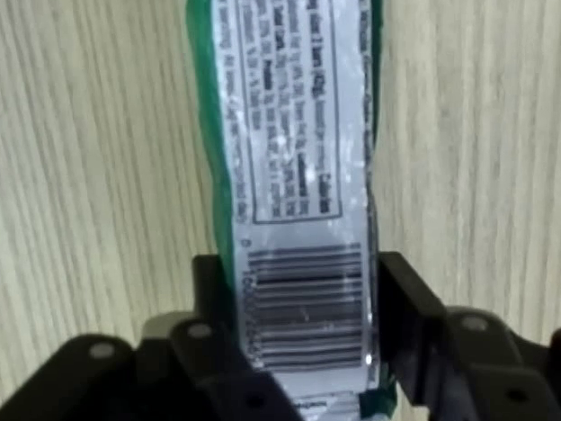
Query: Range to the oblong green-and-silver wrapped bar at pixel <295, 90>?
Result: ~14.5 centimetres.
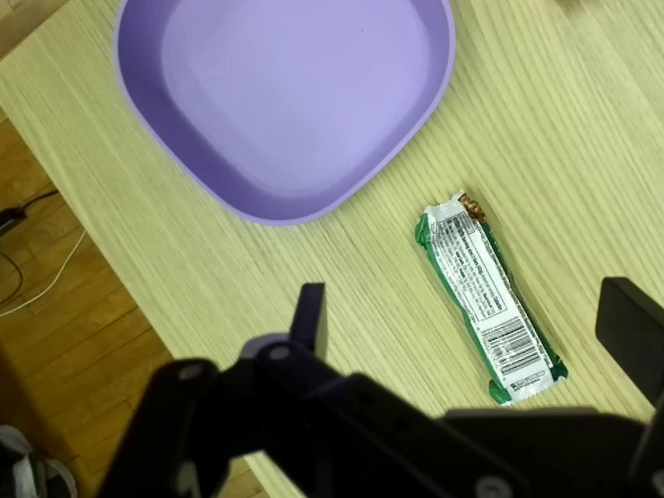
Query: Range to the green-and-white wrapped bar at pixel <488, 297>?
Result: ~29.5 centimetres.
